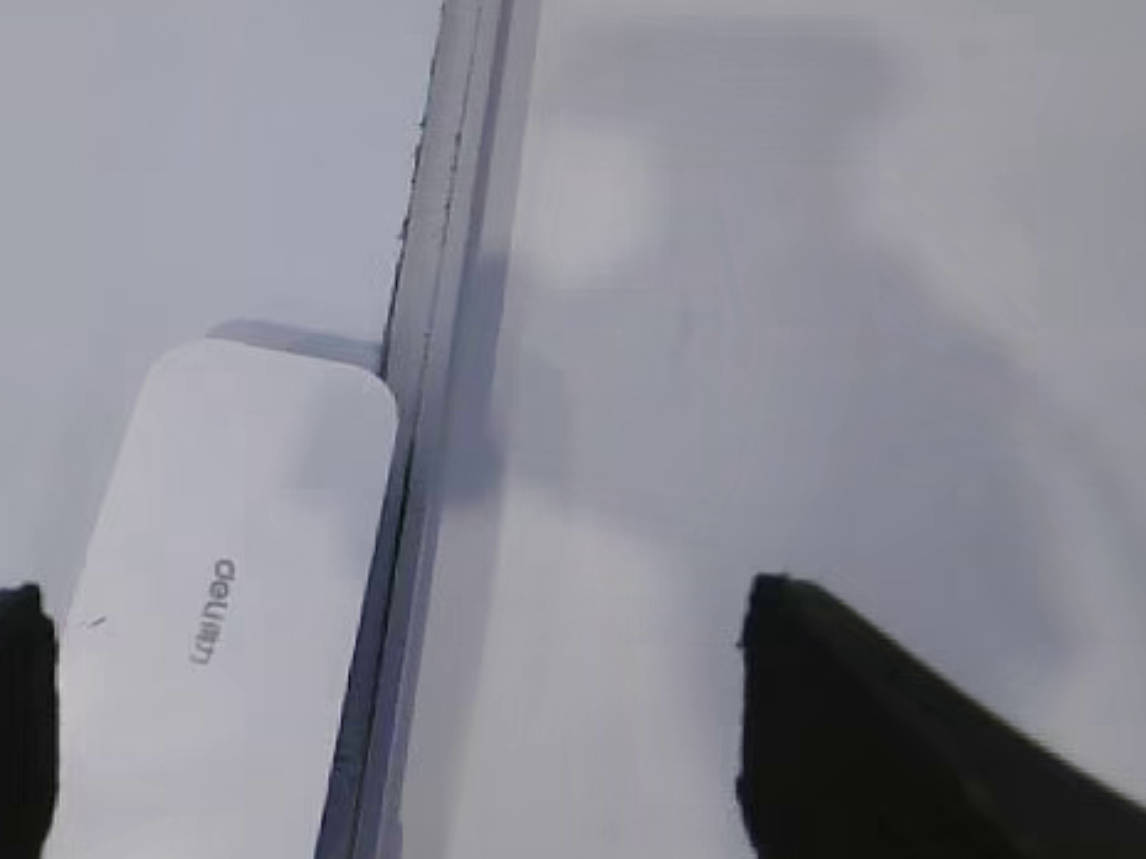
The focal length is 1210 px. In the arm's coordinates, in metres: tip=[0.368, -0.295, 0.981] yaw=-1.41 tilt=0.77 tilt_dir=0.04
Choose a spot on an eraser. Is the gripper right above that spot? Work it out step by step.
Eraser: at (223, 650)
Where the gripper would land: (308, 745)
Offset right in the picture ~ -0.018 m
Offset up in the picture ~ 0.019 m
Picture right, in the arm's axes = (cos(yaw), sin(yaw)) = (cos(-1.41), sin(-1.41)) = (0.160, -0.987)
Picture up, in the arm's axes = (-sin(yaw), cos(yaw)) = (0.987, 0.160)
Move = offset right * picture right + offset up * picture up = -0.018 * (0.160, -0.987) + 0.019 * (0.987, 0.160) = (0.016, 0.021) m
Goal = tip + move = (0.368, -0.295) + (0.016, 0.021) = (0.384, -0.274) m
Distance to move = sqrt(0.016**2 + 0.021**2) = 0.026 m
Lined up (within 0.02 m)? 0.026 >= 0.02, so no
